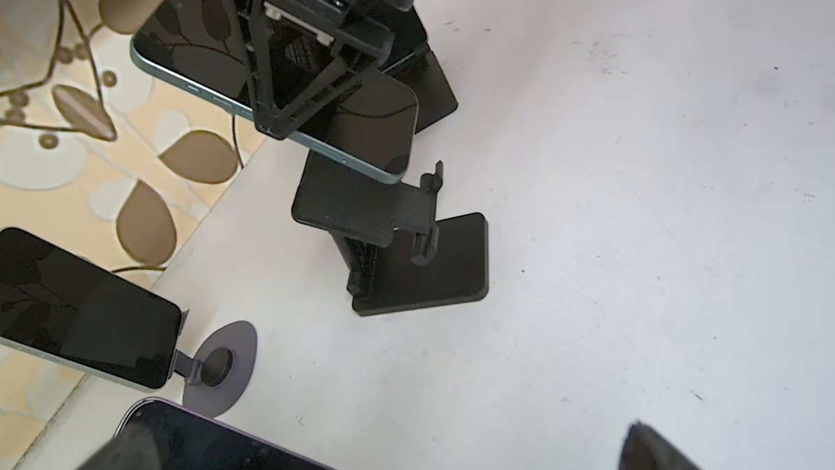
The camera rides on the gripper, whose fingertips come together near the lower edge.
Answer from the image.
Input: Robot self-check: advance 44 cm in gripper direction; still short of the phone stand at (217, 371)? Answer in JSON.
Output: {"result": false}
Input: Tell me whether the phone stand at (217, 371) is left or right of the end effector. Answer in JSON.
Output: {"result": "left"}
